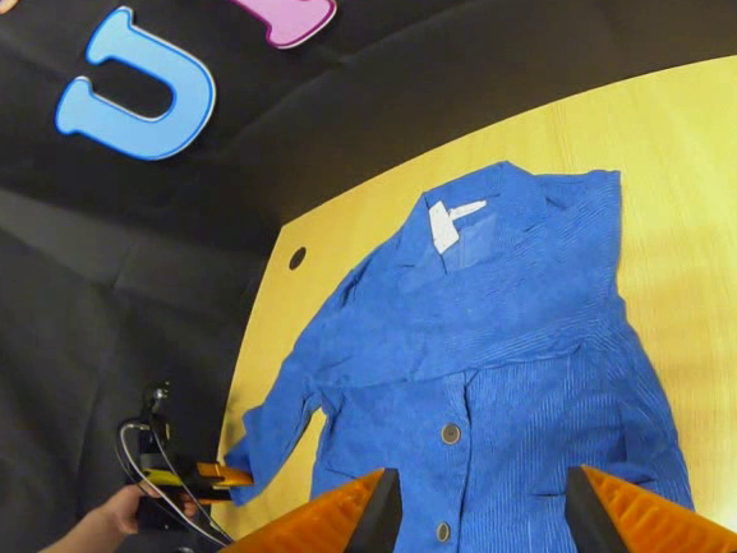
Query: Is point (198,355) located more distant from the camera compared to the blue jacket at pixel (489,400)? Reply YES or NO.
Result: YES
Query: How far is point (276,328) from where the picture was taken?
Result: Approximately 0.749 m
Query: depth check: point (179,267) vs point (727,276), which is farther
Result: Point (179,267)
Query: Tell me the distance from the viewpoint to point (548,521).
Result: Approximately 0.233 m
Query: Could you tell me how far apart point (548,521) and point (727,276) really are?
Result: Approximately 0.269 m
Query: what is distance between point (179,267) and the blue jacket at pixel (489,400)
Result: Approximately 0.932 m
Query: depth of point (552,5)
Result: Approximately 0.346 m
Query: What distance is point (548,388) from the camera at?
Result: Approximately 0.301 m
